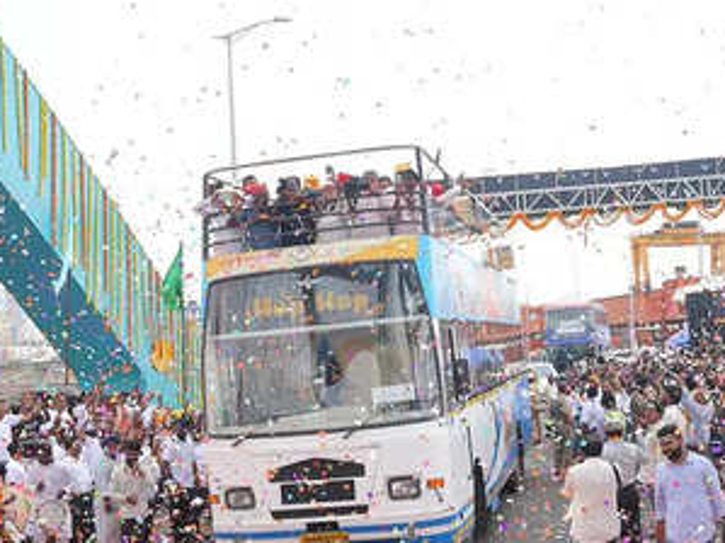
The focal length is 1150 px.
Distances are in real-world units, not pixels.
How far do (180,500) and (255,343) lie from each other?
490 centimetres

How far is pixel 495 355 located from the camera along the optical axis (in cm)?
1675

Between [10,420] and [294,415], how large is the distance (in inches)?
367

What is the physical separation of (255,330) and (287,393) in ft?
2.35

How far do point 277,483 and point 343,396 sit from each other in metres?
1.04

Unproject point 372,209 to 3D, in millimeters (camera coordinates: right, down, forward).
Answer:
(104, -646, 12067)

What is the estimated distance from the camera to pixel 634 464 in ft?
36.8

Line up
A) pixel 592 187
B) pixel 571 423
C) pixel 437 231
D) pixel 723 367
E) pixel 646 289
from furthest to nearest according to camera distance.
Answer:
pixel 646 289 > pixel 592 187 > pixel 723 367 > pixel 571 423 > pixel 437 231

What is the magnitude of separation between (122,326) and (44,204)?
404cm

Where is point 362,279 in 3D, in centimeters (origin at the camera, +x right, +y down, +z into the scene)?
(0, 9, 1134)

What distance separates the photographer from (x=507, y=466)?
1725 cm

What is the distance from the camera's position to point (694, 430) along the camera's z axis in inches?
613

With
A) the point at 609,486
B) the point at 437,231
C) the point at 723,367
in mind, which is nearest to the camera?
the point at 609,486

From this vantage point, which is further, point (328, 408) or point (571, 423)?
point (571, 423)

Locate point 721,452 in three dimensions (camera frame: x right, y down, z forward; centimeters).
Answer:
(578, 291, 1838)

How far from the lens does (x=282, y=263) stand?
37.7 ft

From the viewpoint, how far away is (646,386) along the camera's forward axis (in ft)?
67.2

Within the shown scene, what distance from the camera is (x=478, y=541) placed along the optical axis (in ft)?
44.7

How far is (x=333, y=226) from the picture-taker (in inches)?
477

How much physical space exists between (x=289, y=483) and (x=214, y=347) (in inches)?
65.3

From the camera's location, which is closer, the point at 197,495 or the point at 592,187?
the point at 197,495

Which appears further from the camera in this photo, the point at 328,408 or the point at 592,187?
the point at 592,187

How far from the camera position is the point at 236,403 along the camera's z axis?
11309mm
